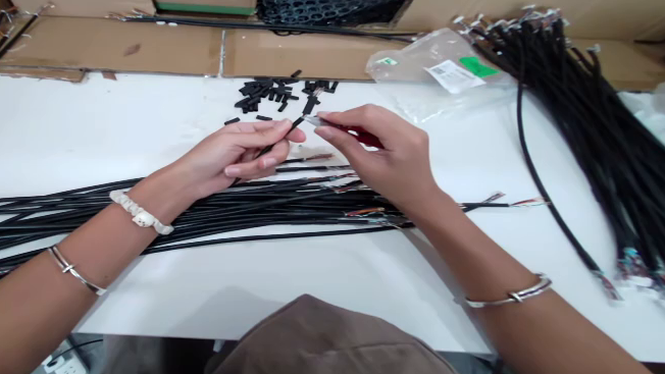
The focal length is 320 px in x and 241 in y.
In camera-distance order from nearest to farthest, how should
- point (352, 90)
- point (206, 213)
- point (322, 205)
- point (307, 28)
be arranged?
1. point (206, 213)
2. point (322, 205)
3. point (352, 90)
4. point (307, 28)

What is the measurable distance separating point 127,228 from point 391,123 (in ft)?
0.732

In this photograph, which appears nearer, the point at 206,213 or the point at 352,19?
the point at 206,213

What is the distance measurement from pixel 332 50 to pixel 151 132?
1.084 ft

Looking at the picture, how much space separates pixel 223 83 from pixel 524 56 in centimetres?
42.2

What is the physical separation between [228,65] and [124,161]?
243 millimetres

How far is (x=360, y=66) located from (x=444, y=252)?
13.34 inches

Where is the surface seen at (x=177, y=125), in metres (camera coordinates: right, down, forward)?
(-0.177, -0.093, 0.335)

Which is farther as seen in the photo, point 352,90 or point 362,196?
point 352,90

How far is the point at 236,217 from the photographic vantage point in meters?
0.291

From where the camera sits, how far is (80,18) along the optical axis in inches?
14.42

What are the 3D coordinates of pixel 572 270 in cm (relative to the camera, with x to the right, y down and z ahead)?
(19.8, 9.1, 38.4)

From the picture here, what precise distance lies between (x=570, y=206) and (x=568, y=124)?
14.8cm

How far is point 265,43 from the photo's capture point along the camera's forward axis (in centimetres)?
45.7

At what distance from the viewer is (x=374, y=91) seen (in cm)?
45.1

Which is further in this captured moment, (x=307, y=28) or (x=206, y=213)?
(x=307, y=28)

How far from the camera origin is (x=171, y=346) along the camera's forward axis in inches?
15.44

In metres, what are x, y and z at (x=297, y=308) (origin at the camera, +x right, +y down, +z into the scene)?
(-0.025, 0.099, 0.222)

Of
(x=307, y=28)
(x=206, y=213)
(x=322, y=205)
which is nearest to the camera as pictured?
(x=206, y=213)

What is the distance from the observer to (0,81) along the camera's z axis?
28.3 cm

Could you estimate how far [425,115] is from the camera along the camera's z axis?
452 millimetres

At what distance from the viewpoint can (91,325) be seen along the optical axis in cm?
22.4

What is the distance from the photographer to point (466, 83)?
1.567ft
